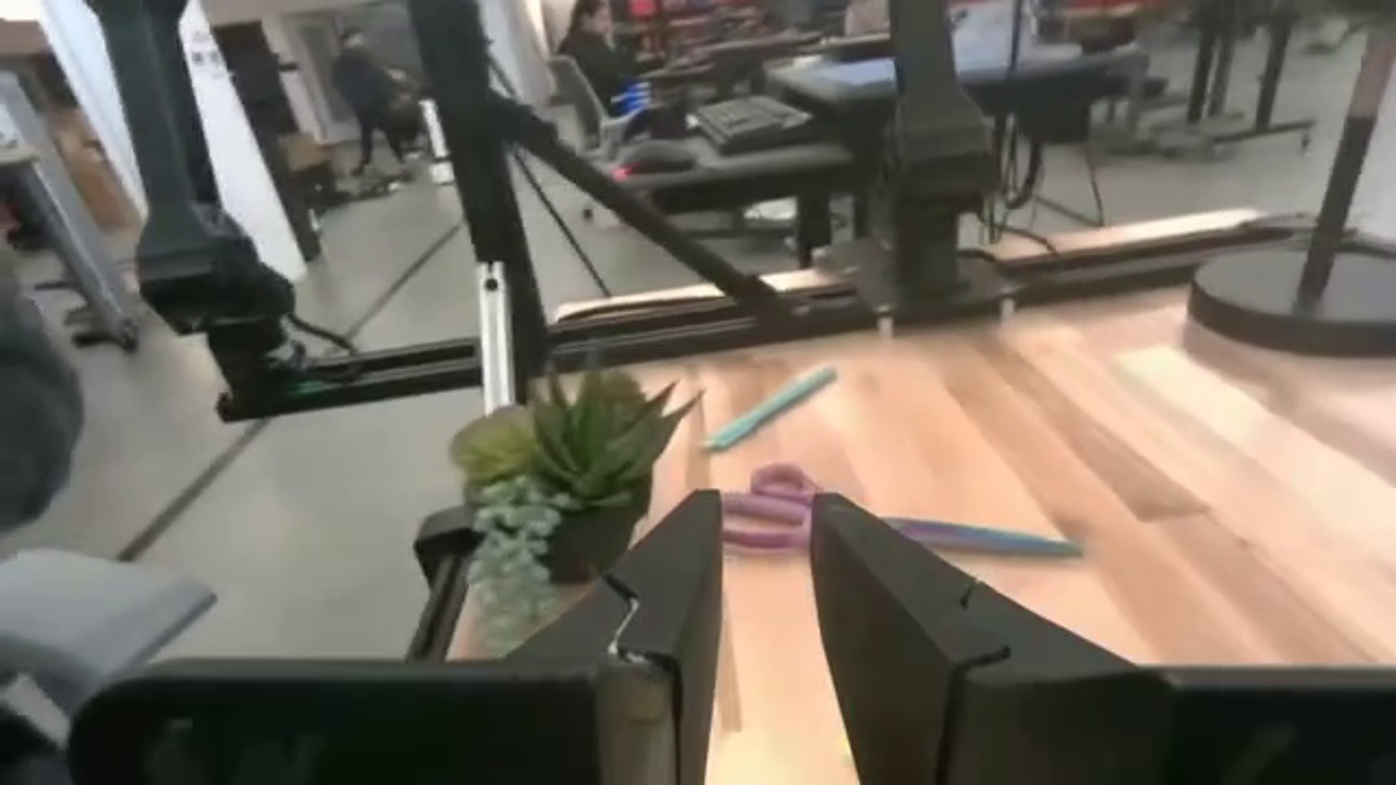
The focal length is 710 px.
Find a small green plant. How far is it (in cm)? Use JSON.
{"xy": [603, 428], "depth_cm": 34.7}
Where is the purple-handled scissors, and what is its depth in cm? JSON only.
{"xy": [777, 500], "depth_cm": 41.0}
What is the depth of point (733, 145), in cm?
109.8
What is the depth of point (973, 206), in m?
0.581
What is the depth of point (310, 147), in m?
4.413
